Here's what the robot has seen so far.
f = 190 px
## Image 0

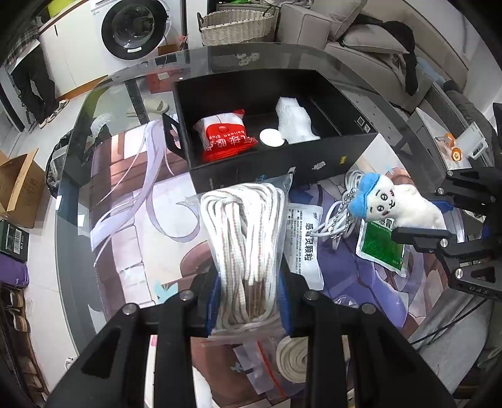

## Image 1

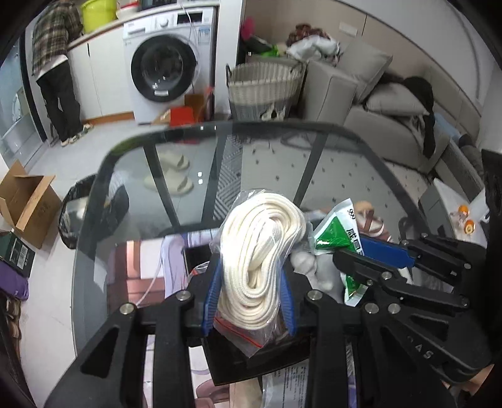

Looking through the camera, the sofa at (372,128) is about 999mm away.
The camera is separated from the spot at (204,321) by 65mm.
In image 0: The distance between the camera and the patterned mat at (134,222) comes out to 165mm.
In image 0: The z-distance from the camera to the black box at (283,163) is 141mm.
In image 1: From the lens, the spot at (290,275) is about 93mm away.
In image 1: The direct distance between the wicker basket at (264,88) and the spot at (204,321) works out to 1012mm.
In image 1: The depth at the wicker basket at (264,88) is 836mm.
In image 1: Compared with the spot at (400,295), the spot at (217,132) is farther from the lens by 345mm.
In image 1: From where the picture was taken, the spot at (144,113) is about 1108mm away.
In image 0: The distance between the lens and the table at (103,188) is 174mm.
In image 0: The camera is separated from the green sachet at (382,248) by 175mm.
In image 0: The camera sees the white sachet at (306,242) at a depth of 169mm.
